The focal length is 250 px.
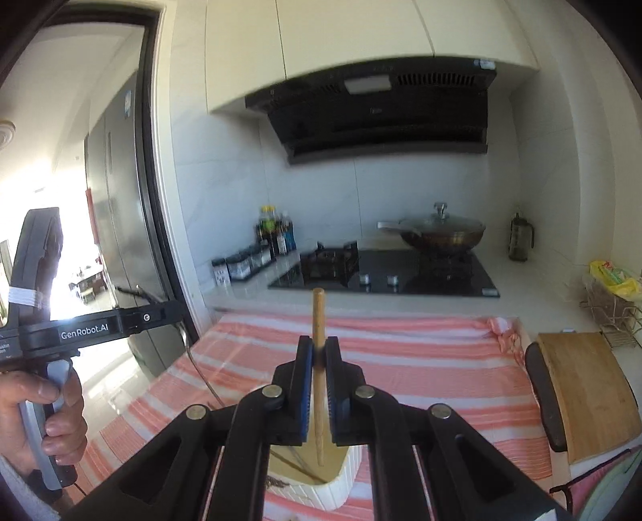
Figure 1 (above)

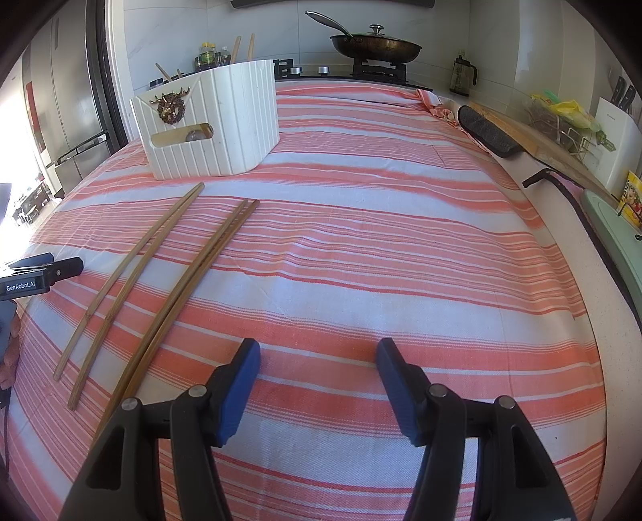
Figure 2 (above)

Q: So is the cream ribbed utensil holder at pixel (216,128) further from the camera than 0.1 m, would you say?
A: yes
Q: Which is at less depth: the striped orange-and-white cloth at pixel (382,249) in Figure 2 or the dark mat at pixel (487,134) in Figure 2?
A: That would be the striped orange-and-white cloth.
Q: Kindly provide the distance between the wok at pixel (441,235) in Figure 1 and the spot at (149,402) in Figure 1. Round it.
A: The distance is about 0.89 m.
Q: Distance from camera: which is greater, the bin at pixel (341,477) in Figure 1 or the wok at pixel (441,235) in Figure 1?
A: The wok, it's more distant.
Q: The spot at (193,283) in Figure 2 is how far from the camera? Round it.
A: It's about 0.15 m away.
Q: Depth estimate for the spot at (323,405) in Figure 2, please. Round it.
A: 0.10 m or so.
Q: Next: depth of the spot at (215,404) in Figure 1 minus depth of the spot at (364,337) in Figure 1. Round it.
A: That's about -0.15 m.
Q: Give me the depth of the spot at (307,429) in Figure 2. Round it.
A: Depth: 0.10 m.
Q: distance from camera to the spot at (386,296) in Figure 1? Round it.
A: It's 0.68 m away.
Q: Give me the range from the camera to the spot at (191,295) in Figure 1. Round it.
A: Approximately 0.81 m.
